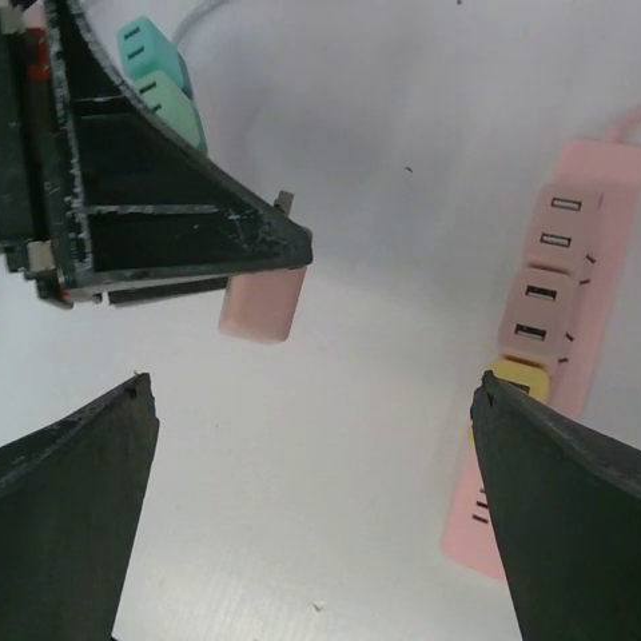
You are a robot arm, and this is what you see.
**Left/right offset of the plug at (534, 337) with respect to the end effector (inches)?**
Right: 3.6 inches

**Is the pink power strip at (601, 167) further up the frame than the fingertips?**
Yes

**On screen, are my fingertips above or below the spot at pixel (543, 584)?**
Above

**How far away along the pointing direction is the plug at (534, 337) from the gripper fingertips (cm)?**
6.5 centimetres

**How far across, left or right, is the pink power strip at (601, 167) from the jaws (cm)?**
Right: 14.9 centimetres

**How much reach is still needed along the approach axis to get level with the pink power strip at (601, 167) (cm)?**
16.9 centimetres

